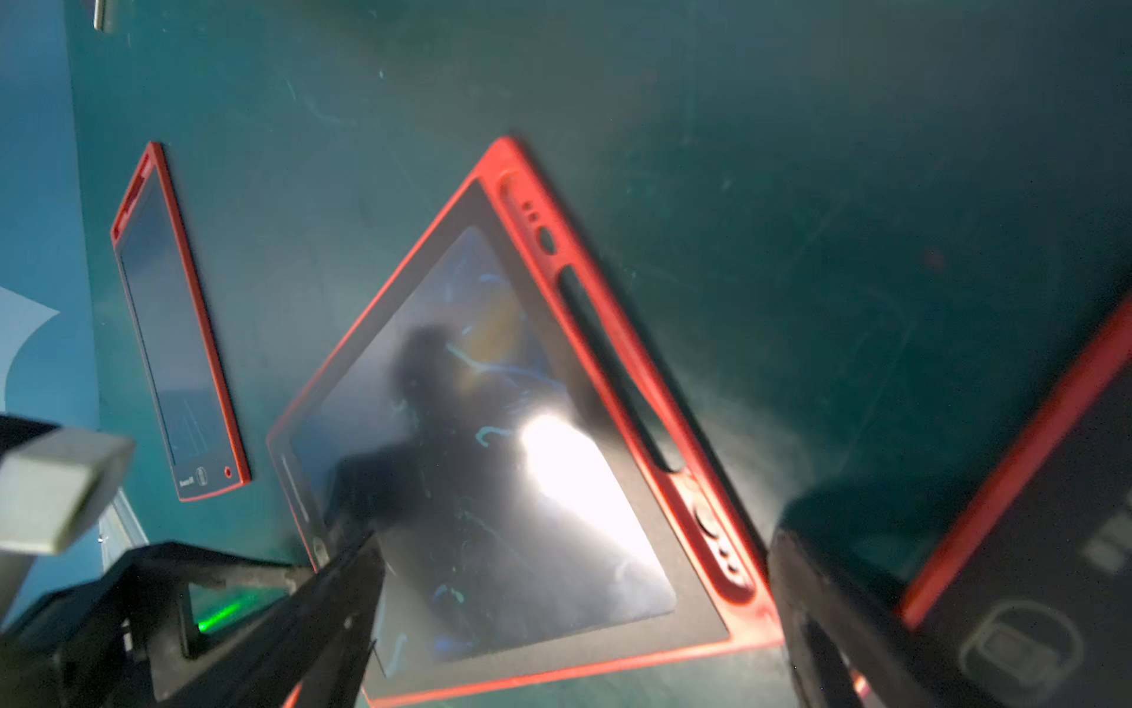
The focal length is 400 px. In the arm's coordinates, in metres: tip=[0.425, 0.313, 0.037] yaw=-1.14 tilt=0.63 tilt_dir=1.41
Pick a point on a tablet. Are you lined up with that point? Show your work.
Tablet: pixel (461, 436)
Going straight down, the gripper lands at: (626, 514)
Error right in the image ~ -0.065 m
Error up in the image ~ 0.009 m
Image right, in the arm's axes = (cos(yaw), sin(yaw)) = (cos(-1.14), sin(-1.14)) = (0.418, -0.909)
Image up, in the arm's axes = (-sin(yaw), cos(yaw)) = (0.909, 0.418)
Move = error right * image right + error up * image up = -0.065 * (0.418, -0.909) + 0.009 * (0.909, 0.418) = (-0.019, 0.063) m
Goal = tip + move = (0.425, 0.313) + (-0.019, 0.063) = (0.406, 0.376) m
Distance to move = sqrt((-0.019)**2 + 0.063**2) = 0.066 m
Lined up (within 0.02 m)? 0.066 >= 0.02, so no
